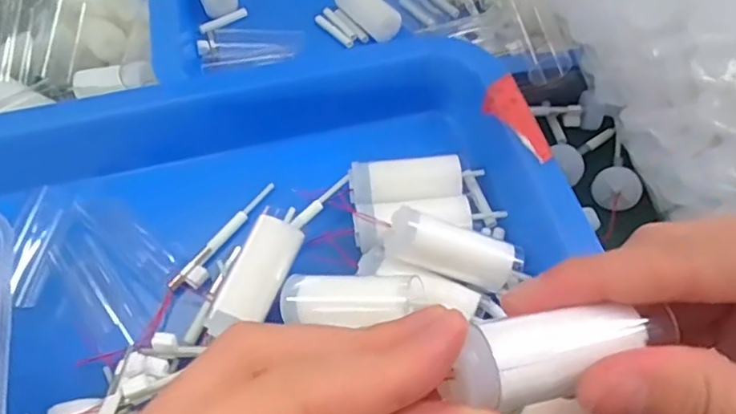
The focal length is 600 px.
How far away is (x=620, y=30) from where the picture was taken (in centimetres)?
26.7

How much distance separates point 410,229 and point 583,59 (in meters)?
0.139

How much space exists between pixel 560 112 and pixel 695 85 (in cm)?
8.1

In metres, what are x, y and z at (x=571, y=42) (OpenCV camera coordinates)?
(0.099, -0.080, 0.292)

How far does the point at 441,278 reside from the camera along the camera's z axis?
232mm

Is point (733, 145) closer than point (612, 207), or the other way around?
point (733, 145)

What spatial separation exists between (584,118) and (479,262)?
0.133 meters

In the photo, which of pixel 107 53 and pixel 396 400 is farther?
pixel 107 53

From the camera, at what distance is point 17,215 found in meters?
0.254

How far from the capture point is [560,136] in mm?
321

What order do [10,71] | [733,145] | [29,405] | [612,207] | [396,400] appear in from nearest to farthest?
[396,400] < [29,405] < [733,145] < [612,207] < [10,71]

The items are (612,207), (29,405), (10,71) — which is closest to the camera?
(29,405)

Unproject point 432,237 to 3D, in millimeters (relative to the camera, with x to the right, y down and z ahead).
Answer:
(24, 12, 228)

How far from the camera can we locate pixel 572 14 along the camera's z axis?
0.955 ft

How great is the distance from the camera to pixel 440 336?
12.7 centimetres

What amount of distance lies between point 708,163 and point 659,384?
0.486ft

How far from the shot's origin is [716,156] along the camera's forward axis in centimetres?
24.4

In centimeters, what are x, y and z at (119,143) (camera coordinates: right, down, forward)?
(-11.5, -2.9, 27.6)

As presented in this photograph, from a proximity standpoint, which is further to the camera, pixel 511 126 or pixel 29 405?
pixel 511 126

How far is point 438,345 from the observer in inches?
4.97

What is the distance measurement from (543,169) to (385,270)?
7.8 cm

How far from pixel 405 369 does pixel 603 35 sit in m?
0.213

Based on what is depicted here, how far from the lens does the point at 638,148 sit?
0.893 feet
